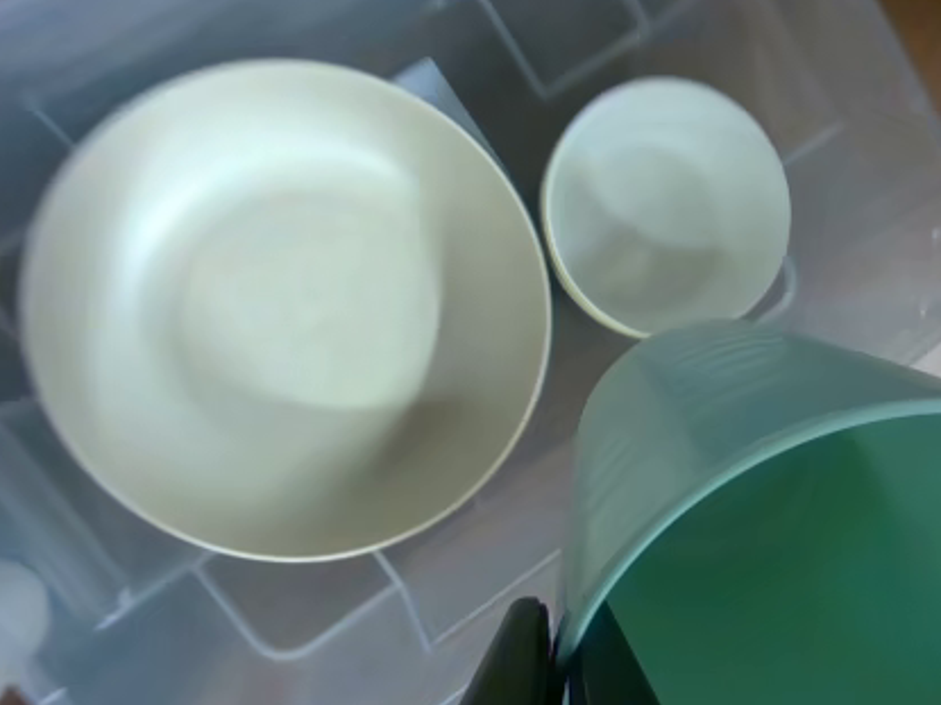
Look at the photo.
Q: Relative to the beige bowl at (284, 282), is steering to the right a move away from or toward it?
A: Away from.
Q: Which side edge, left or right, would the container at (225, 667) leave the frame through if it took the longest horizontal path out?
A: Right.
Q: If this image were displayed mirrored, would the part of the container at (225, 667) show up on the left or right half?
A: Right.
